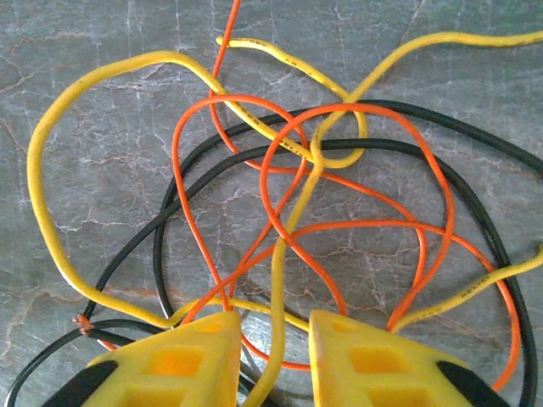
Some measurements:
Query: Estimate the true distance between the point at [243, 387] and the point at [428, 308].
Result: About 0.075 m
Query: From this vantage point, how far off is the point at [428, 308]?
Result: About 0.109 m
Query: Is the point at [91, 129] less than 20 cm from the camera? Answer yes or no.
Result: Yes
